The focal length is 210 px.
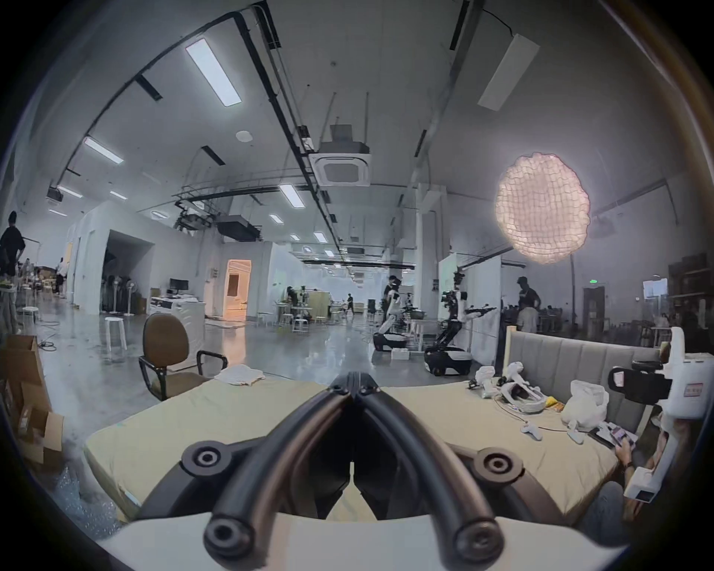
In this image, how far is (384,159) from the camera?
5.424 m

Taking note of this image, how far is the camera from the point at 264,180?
6.170m

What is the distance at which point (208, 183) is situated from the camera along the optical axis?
5938 millimetres

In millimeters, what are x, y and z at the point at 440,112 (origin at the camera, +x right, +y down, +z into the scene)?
(1460, -3056, 2690)

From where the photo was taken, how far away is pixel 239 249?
282.93 inches

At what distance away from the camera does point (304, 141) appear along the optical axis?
462.9 centimetres

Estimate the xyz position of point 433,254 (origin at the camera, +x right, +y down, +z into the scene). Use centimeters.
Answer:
(242.7, -102.1, 642.0)

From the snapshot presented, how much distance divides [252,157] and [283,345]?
5.442 metres

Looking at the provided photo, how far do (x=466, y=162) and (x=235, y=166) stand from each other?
715.3 cm

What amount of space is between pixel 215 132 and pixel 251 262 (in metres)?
4.649

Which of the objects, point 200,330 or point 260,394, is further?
point 200,330

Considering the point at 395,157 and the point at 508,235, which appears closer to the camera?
the point at 508,235

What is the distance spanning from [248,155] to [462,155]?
621.9 cm

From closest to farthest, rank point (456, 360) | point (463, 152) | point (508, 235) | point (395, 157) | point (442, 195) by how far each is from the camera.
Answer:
point (508, 235) → point (456, 360) → point (463, 152) → point (395, 157) → point (442, 195)

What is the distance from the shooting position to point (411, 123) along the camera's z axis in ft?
12.822

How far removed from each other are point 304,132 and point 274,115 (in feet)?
3.084

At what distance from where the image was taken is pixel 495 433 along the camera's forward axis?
0.605m

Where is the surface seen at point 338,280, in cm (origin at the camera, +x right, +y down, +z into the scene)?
(-72.2, -24.4, 820.4)

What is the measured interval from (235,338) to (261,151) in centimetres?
514.4

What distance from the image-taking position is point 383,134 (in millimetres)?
4408

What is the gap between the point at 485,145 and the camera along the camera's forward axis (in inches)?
160.24

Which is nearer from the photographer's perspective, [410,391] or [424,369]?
[410,391]

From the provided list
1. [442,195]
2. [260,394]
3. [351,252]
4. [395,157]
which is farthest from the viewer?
[351,252]
